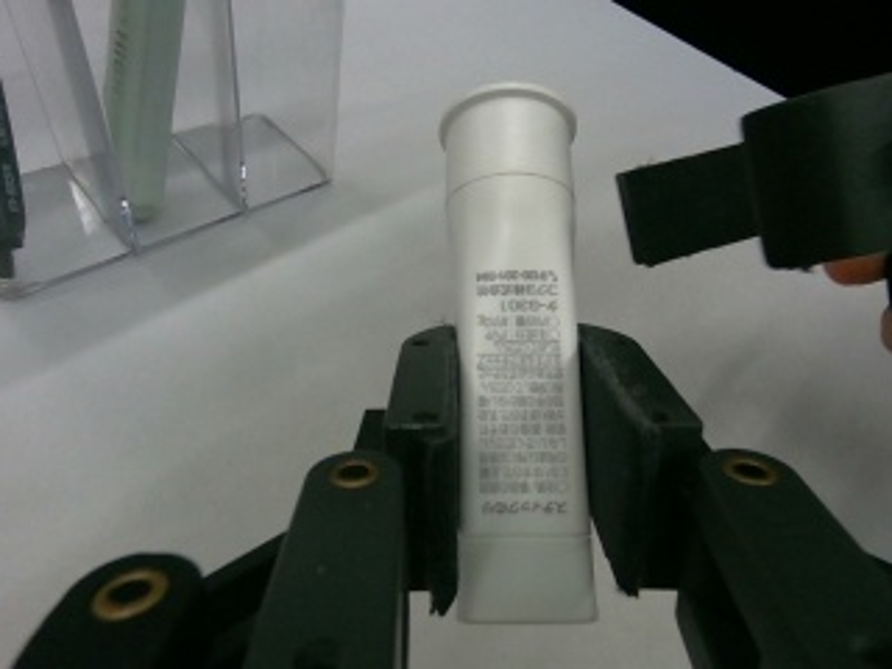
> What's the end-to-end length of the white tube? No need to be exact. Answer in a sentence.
Based on the photo, the length of the white tube is estimated at 80 millimeters.
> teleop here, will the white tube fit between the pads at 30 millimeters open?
Yep.
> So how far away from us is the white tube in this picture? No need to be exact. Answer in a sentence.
The white tube appears at a camera distance of 84 millimeters.
